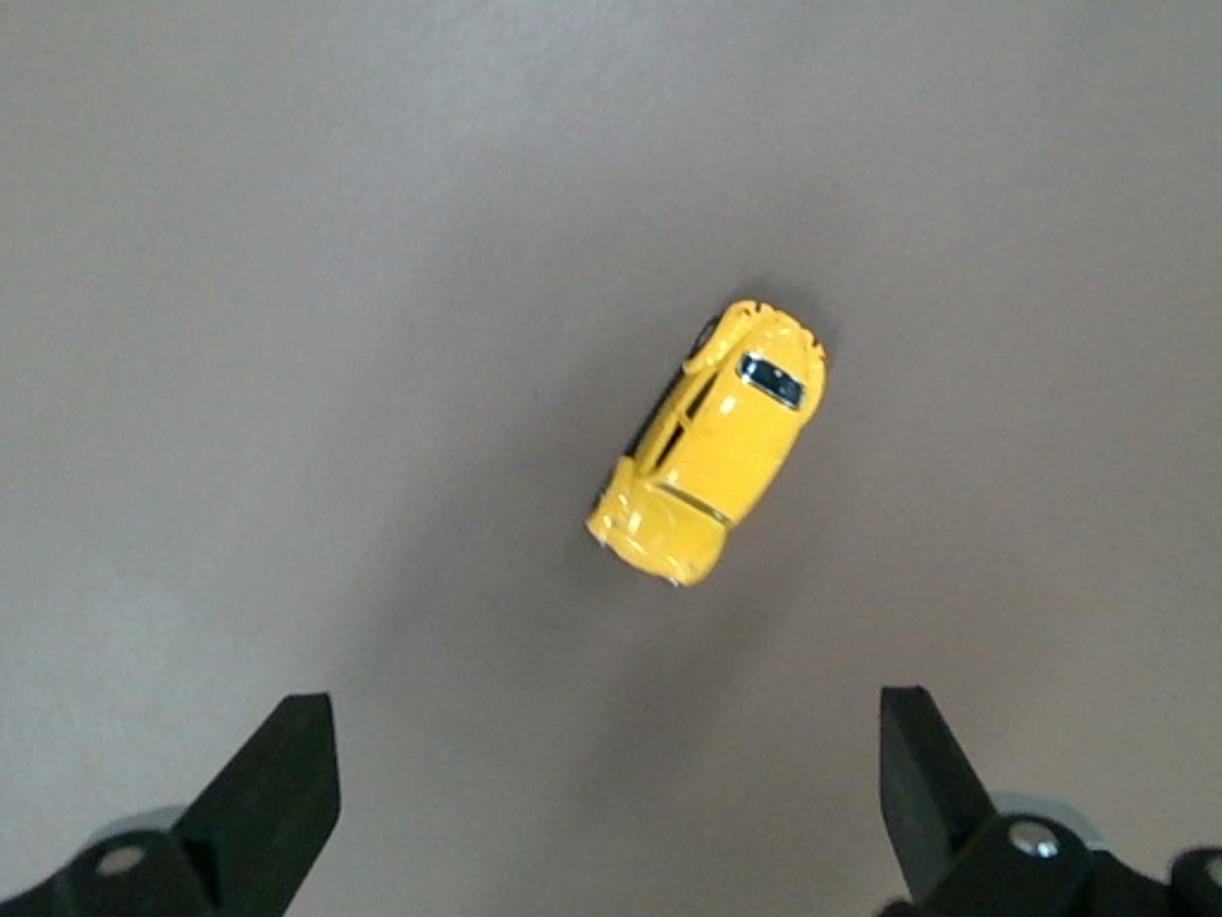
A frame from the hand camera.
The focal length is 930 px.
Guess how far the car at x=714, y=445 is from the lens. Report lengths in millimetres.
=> 316 millimetres from the camera.
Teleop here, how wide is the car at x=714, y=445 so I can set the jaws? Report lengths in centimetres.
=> Looks like 4.8 centimetres.
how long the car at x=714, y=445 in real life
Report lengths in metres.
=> 0.105 metres or so.
